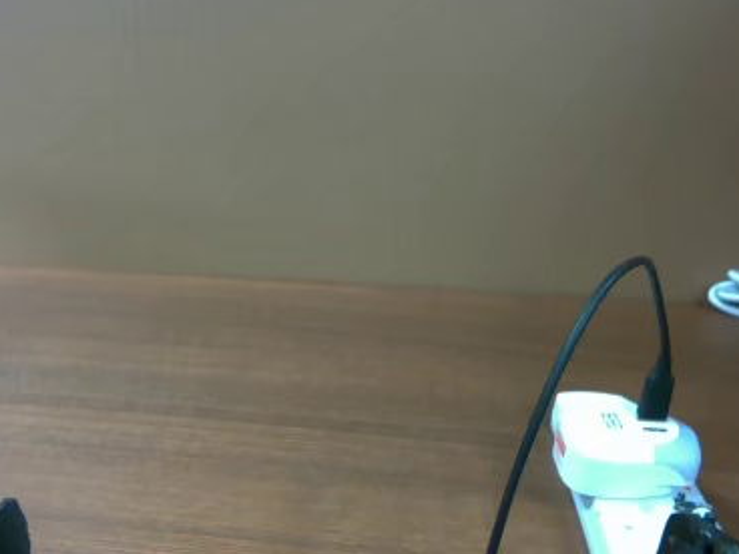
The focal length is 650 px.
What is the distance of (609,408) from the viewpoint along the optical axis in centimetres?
35.6

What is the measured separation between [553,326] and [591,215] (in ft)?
0.376

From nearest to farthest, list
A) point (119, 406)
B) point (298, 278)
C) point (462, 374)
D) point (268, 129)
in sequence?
point (119, 406), point (462, 374), point (268, 129), point (298, 278)

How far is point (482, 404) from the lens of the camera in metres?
0.461

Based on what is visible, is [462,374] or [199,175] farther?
[199,175]

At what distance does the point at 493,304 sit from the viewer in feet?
2.018

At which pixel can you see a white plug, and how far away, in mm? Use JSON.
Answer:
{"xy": [625, 444], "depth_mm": 333}

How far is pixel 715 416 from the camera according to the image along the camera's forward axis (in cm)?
46.3

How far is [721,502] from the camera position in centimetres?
37.9

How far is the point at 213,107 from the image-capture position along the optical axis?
583 mm

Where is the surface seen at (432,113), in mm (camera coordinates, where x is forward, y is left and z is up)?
(582, -55, 143)

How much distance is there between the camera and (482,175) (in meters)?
0.603

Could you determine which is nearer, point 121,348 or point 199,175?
point 121,348

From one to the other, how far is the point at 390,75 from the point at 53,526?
0.430 metres

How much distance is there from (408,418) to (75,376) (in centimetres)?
24.5

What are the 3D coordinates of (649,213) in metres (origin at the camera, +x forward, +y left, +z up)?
(0.613, -0.258, 0.058)

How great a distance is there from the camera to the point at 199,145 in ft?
1.960

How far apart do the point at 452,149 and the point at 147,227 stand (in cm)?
30.1
